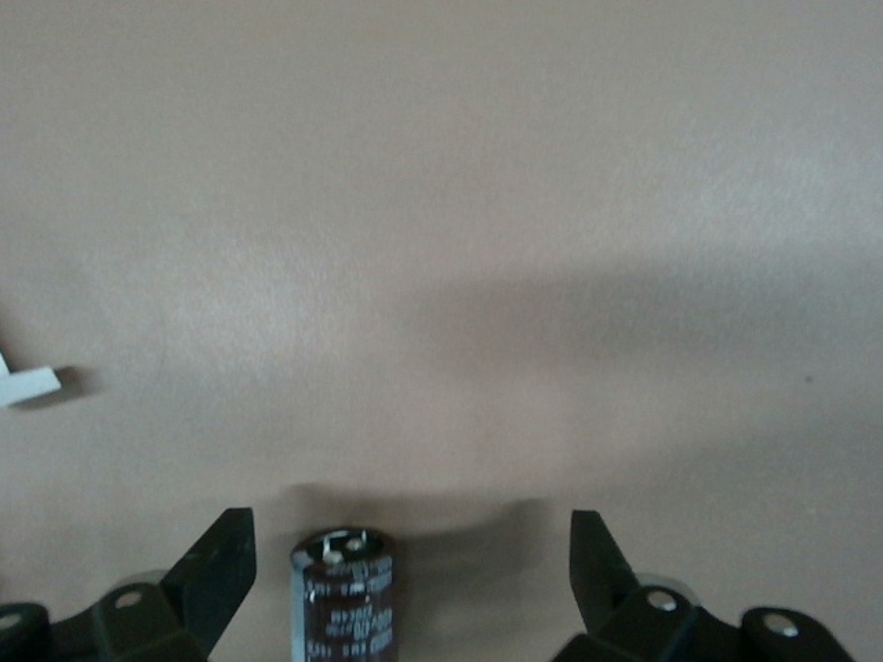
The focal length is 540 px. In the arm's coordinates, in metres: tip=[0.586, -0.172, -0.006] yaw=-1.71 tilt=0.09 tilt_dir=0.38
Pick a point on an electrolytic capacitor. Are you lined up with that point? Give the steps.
Electrolytic capacitor: pixel (344, 593)
Where the gripper would land: (412, 539)
Error right in the image: about -0.015 m
Error up in the image: about -0.003 m
Image right, in the arm's axes = (cos(yaw), sin(yaw)) = (cos(-1.71), sin(-1.71)) = (-0.139, -0.990)
Image up, in the arm's axes = (-sin(yaw), cos(yaw)) = (0.990, -0.139)
Move = error right * image right + error up * image up = -0.015 * (-0.139, -0.990) + (-0.003) * (0.990, -0.139) = (-0.001, 0.015) m
Goal = tip + move = (0.586, -0.172) + (-0.001, 0.015) = (0.585, -0.157) m
Length of the move = sqrt((-0.001)^2 + 0.015^2) = 0.015 m
Lined up (within 0.02 m)? 0.015 < 0.02, so yes
